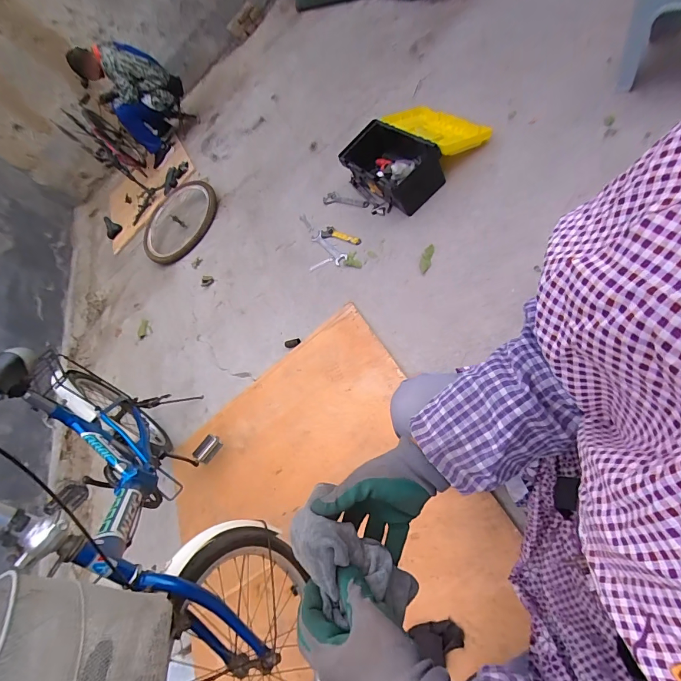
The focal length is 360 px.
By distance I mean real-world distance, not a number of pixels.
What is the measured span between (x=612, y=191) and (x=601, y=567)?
250 mm

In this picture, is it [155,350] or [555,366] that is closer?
[555,366]

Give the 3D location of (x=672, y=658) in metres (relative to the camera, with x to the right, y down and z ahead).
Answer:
(0.176, 0.169, 0.191)

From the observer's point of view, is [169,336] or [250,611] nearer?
[250,611]

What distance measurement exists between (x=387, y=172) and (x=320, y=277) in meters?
0.53

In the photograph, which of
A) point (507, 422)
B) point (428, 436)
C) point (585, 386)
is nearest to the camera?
point (585, 386)

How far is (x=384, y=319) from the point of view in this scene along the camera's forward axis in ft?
4.04

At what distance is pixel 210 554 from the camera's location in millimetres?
741

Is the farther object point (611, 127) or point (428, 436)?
point (611, 127)

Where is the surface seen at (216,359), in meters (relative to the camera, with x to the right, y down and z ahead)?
(-0.560, 0.086, 1.623)

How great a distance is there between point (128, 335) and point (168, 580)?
1860 millimetres

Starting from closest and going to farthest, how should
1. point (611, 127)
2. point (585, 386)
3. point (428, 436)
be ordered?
1. point (585, 386)
2. point (428, 436)
3. point (611, 127)

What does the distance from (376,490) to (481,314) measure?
0.82 m

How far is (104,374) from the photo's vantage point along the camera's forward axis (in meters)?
2.13

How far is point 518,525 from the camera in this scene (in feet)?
2.65

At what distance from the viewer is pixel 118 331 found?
7.484 ft

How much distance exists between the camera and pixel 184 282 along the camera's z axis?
6.790 ft

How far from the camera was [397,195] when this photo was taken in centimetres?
133.4

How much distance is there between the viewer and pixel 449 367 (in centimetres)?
107.7

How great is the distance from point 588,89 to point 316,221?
1125 mm

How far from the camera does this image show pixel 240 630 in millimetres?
684

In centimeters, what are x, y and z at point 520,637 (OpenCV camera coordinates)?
(35.5, 58.6, 70.9)

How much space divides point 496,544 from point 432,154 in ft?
4.08
